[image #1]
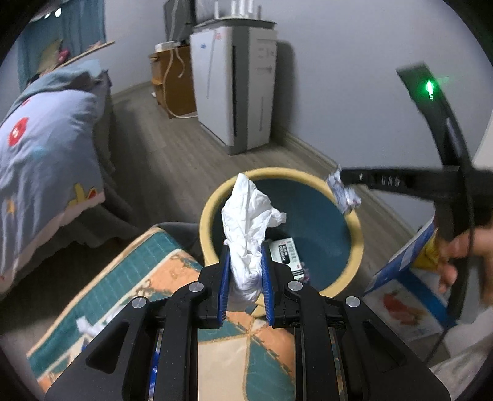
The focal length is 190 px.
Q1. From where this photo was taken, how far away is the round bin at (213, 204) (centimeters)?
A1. Looks like 30 centimetres.

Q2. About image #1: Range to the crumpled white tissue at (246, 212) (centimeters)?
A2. Approximately 13 centimetres.

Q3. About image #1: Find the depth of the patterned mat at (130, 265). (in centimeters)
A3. About 25 centimetres.

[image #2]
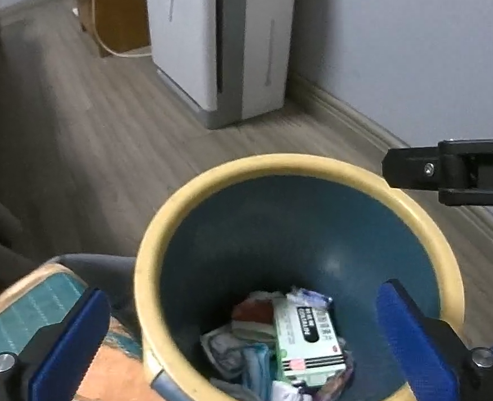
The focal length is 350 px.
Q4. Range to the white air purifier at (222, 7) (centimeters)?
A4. Close to 62 centimetres.

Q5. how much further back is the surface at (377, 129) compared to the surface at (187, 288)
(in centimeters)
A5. By about 41 centimetres.

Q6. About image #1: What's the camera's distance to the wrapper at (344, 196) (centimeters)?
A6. Somewhere near 20 centimetres.

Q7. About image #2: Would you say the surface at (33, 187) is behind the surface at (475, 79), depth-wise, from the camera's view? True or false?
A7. True

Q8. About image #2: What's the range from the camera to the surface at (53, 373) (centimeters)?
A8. It's 7 centimetres away.

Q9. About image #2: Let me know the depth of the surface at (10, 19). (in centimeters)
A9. Maybe 178 centimetres.

